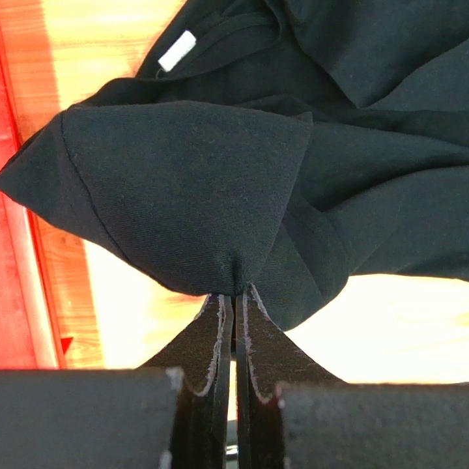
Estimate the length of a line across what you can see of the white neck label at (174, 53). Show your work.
True size ~ 3.3 cm
Edges: (161, 68), (193, 34)
Apparent size = sqrt((193 - 161)**2 + (68 - 34)**2) = 47 px
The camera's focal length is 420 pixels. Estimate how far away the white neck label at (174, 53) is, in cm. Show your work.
Depth = focal length * true size / apparent size = 420 * 3.3 / 47 = 29.5 cm
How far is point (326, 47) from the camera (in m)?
0.319
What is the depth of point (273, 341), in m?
0.091
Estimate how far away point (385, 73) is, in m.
0.333
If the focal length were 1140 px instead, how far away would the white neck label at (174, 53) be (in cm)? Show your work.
Depth = focal length * true size / apparent size = 1140 * 3.3 / 47 = 80.0 cm
